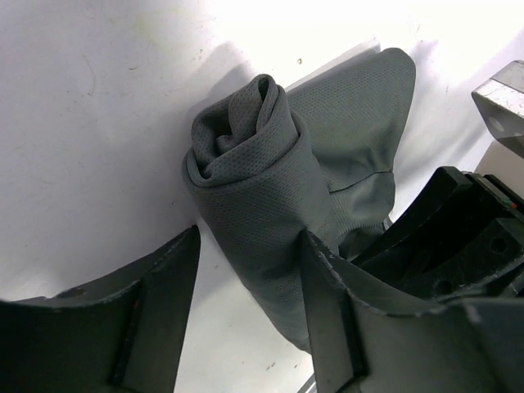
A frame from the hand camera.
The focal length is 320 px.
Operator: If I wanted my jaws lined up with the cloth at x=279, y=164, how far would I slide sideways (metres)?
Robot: 0.013 metres to the right
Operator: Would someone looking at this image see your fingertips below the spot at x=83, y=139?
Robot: yes
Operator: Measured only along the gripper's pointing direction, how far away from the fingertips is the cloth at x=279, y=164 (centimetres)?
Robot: 0.6 centimetres
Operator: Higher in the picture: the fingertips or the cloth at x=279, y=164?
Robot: the cloth at x=279, y=164
